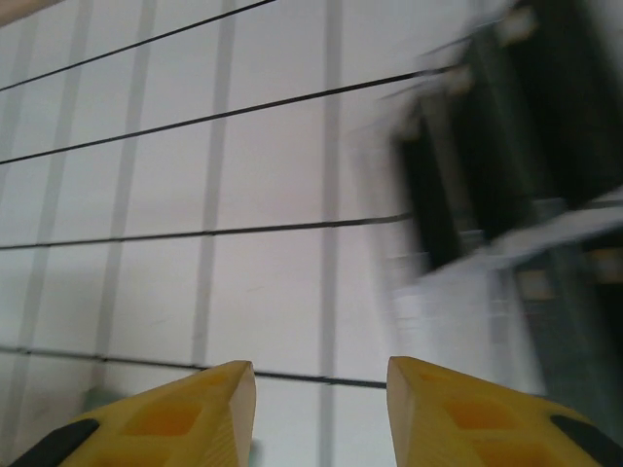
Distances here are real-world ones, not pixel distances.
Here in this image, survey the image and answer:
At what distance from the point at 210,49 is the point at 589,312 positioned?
13.35 inches

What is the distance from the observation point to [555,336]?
0.15 meters

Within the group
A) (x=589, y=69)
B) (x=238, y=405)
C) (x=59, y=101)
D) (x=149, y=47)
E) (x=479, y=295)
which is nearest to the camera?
(x=238, y=405)

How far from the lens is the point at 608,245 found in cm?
12.1

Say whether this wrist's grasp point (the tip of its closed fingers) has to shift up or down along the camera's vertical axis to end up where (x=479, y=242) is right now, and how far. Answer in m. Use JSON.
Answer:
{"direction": "up", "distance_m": 0.032}

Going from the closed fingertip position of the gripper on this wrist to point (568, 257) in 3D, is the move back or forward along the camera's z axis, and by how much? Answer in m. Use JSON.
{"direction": "forward", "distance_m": 0.039}

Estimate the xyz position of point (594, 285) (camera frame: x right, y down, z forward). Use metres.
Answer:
(0.094, 0.016, 0.126)

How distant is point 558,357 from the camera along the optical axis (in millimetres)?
146

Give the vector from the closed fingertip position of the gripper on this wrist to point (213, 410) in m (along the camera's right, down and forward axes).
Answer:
(-0.019, -0.004, -0.026)

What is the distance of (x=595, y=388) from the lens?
12.9cm

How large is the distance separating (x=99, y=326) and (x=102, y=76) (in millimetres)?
254

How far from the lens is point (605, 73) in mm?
118

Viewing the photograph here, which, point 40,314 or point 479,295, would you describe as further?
point 40,314

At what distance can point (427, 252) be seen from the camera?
18.6cm

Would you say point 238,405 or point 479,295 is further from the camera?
point 479,295

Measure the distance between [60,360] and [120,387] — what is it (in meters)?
0.08

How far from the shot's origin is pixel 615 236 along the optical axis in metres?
0.12

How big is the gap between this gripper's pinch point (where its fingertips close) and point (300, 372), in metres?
0.16

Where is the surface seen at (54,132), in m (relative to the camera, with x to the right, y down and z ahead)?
(-0.275, -0.112, 0.407)

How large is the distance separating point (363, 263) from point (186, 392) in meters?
0.18

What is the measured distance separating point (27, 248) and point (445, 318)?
0.40m

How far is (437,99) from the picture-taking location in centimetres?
17.7

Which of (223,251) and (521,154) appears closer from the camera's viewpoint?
(521,154)

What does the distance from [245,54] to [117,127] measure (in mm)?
147

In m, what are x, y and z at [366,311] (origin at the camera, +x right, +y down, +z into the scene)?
(0.034, 0.046, 0.238)

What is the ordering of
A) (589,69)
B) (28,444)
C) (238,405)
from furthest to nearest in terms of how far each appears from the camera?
(28,444) → (589,69) → (238,405)

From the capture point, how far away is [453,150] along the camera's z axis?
0.17 metres
